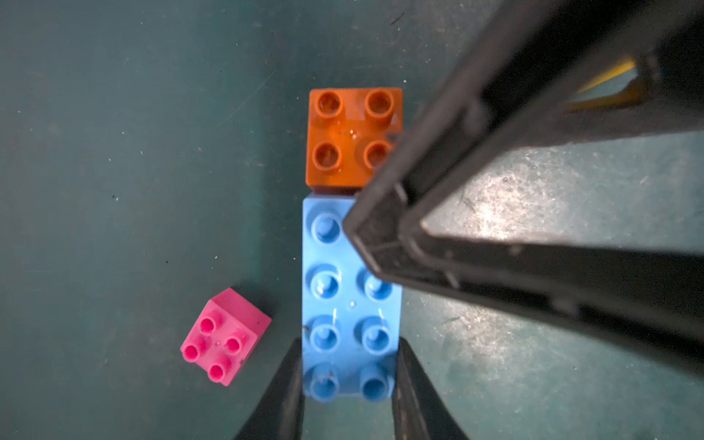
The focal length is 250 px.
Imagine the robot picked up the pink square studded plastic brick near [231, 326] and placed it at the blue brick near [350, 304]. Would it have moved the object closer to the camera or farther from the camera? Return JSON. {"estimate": "closer"}
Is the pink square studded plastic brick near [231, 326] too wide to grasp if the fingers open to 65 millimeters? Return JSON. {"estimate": false}
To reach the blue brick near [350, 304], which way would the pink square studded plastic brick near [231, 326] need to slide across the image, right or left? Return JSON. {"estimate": "right"}
